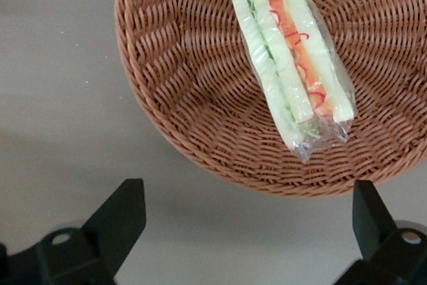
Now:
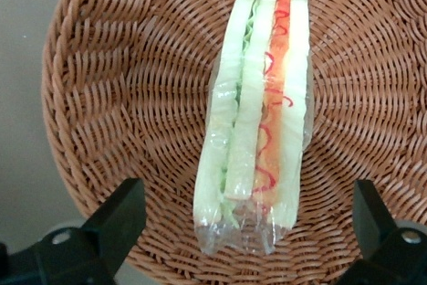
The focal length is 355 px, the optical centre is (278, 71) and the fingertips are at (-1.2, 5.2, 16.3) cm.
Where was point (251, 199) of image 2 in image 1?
[314, 115]
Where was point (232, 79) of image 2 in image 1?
[259, 44]
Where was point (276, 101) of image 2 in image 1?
[297, 41]
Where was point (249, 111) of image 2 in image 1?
[282, 60]
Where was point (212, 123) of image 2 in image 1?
[263, 82]
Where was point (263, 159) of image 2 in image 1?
[308, 85]
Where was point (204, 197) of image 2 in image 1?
[285, 131]
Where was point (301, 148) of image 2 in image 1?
[331, 62]
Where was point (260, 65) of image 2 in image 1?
[272, 23]
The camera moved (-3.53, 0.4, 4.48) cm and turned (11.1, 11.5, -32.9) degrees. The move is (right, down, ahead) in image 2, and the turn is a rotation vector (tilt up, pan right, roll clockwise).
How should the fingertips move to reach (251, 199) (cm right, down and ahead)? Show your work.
Same point in image 1: (314, 115)
Lens distortion: small
Without the rotation = (314, 115) rotated by (-11.1, -11.5, 32.9) degrees = (195, 177)
Disparity in x = 195 − 251 = -56 px
Pixels from centre = 195 − 278 = -83 px
Depth = (focal length × move right − pixels from centre × move ahead) ÷ disparity = (355 × (-3.53) − (-83) × 4.48) ÷ (-56) = (-1253.15 − (-371.84)) ÷ (-56) = -881.31 ÷ (-56) = 15.7 cm
Right of the camera = (x − centre x) × depth ÷ focal length = (251 − 278) × 15.7 ÷ 355 = -1.2 cm
Down from the camera = (y − centre y) × depth ÷ focal length = (199 − 71) × 15.7 ÷ 355 = 5.7 cm
From the fingertips = (right, down, depth) − fingertips = (-1.2, 5.7, 15.7) − (-1.2, 5.2, 16.3) = (0.0, 0.5, -0.6) cm
Between the fingers? yes
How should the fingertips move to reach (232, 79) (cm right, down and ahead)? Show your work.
Same point in image 1: (259, 44)
Lens distortion: small
Without the rotation = (259, 44) rotated by (-11.1, -11.5, 32.9) degrees = (188, 83)
Disparity in x = 188 − 232 = -44 px
Pixels from centre = 188 − 278 = -90 px
Depth = (focal length × move right − pixels from centre × move ahead) ÷ disparity = (355 × (-3.53) − (-90) × 4.48) ÷ (-44) = (-1253.15 − (-403.2)) ÷ (-44) = -849.95 ÷ (-44) = 19.3 cm
Right of the camera = (x − centre x) × depth ÷ focal length = (232 − 278) × 19.3 ÷ 355 = -2.5 cm
Down from the camera = (y − centre y) × depth ÷ focal length = (79 − 71) × 19.3 ÷ 355 = 0.4 cm
From the fingertips = (right, down, depth) − fingertips = (-2.5, 0.4, 19.3) − (-1.2, 5.2, 16.3) = (-1.3, -4.8, 3.0) cm
Between the fingers? no
